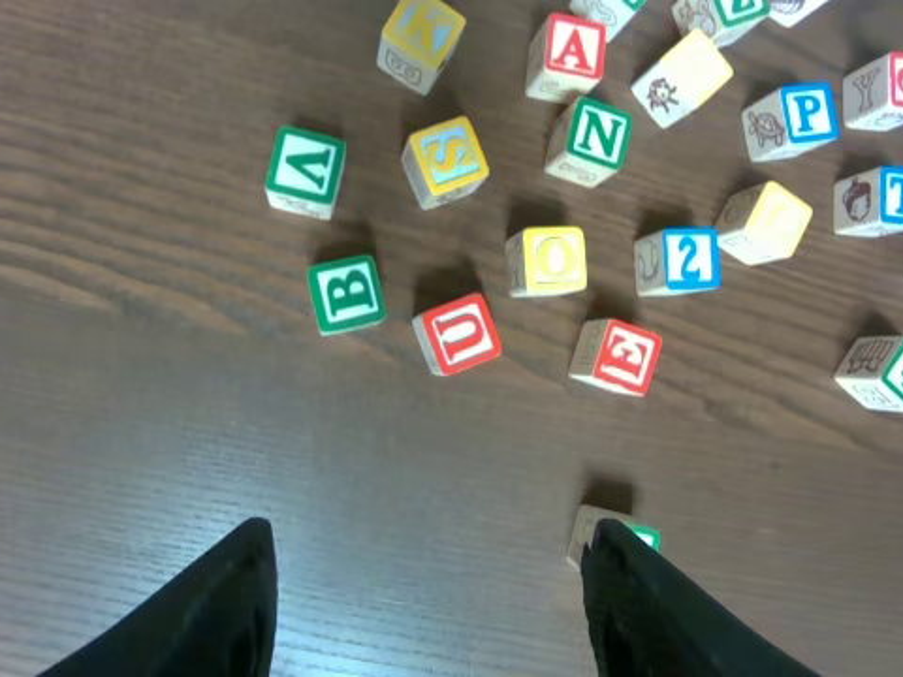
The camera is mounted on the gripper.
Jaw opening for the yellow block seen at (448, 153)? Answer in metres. 0.029 metres.
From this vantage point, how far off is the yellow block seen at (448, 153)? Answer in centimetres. 27.8 centimetres.
